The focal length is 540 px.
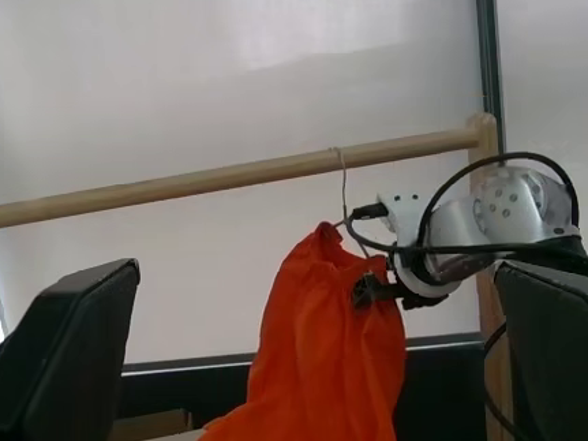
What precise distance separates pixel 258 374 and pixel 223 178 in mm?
231

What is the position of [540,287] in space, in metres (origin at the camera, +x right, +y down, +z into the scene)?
(0.042, 0.011, 0.093)

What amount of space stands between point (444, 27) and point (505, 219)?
624 millimetres

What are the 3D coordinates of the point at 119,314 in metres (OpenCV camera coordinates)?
(-0.030, 0.016, 0.092)

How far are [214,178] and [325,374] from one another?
0.254 metres

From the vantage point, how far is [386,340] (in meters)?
0.548

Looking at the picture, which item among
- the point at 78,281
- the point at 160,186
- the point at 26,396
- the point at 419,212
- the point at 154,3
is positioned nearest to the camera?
the point at 26,396

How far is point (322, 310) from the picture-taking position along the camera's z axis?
56.6cm

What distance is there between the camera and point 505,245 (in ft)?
1.253

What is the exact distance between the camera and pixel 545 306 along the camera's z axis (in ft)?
0.301

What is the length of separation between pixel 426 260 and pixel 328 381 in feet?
0.606

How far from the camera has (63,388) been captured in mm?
67

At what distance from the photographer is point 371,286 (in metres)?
0.526

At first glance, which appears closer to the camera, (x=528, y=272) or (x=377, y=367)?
(x=528, y=272)

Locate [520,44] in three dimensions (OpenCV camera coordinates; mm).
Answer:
(358, -279, 890)

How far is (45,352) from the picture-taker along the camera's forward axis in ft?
0.217

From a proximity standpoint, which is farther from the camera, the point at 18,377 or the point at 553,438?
the point at 553,438

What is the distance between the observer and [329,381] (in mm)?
556

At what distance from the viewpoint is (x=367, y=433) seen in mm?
532

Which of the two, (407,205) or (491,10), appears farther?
(491,10)

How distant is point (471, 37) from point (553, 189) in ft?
1.991

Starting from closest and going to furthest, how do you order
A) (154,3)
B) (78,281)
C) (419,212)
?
(78,281) < (419,212) < (154,3)

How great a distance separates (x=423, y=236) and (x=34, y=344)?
0.412 m
